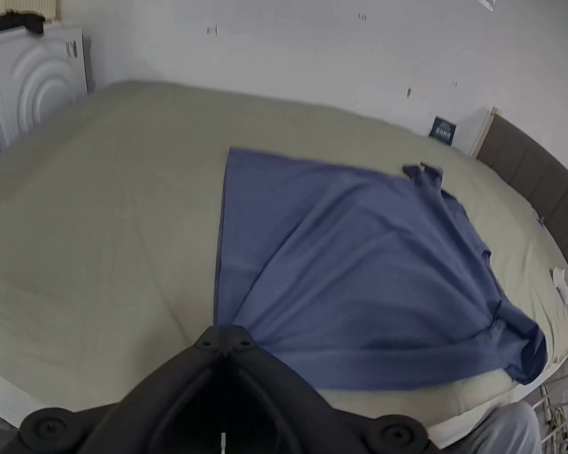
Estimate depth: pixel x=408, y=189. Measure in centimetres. Estimated at 56.0 centimetres.
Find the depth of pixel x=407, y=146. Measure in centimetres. 87.0 centimetres from the camera.
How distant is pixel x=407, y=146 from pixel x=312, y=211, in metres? 0.682 metres
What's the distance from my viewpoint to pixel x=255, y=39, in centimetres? 89.2 centimetres.
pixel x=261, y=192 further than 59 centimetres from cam No.
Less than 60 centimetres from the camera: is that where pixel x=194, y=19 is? No.
